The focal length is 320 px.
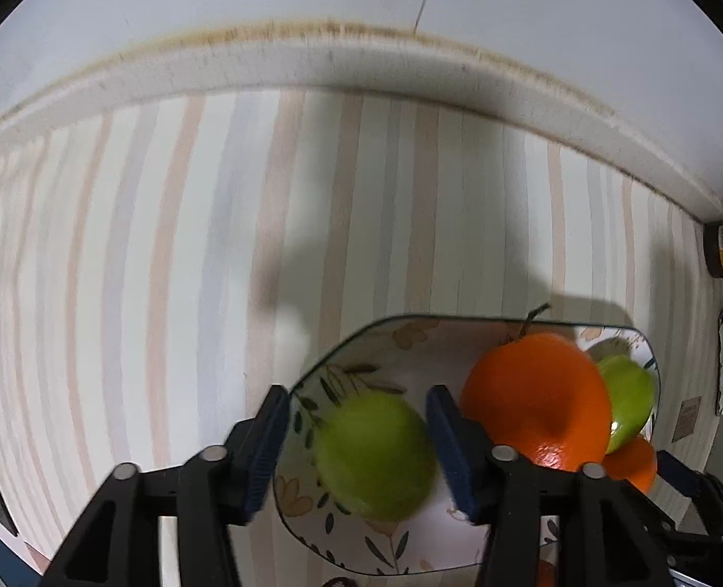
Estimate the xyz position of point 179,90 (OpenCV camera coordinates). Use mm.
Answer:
(-114, -131, 147)

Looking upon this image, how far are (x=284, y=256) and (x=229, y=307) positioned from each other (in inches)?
1.54

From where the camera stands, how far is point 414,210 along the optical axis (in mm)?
166

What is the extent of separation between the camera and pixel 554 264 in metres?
0.174

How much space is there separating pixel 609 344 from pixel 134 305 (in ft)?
0.938

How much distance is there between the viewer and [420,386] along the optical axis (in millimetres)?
155

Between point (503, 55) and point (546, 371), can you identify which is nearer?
point (546, 371)

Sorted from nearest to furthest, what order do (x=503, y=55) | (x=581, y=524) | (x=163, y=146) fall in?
(x=581, y=524)
(x=503, y=55)
(x=163, y=146)

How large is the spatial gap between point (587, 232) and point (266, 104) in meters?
0.224

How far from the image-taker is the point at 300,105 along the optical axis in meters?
0.161

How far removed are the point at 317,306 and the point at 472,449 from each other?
4.17 inches

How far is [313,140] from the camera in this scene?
162 millimetres

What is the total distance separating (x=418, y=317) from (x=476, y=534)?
6.01 inches

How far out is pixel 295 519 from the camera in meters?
0.130

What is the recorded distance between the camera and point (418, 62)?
0.442ft

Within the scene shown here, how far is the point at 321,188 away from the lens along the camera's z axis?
0.162m

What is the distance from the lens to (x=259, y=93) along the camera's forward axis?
15.8cm

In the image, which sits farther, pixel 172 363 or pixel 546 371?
pixel 172 363

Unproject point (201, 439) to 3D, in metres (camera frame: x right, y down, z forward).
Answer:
(-0.092, 0.083, 0.152)

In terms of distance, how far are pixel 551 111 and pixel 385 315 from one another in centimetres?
16.6

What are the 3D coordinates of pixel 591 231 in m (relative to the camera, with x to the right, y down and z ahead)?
(0.162, -0.046, 0.178)

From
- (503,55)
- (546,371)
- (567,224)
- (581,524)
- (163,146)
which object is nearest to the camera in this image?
(581,524)

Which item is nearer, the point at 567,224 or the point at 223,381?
the point at 223,381
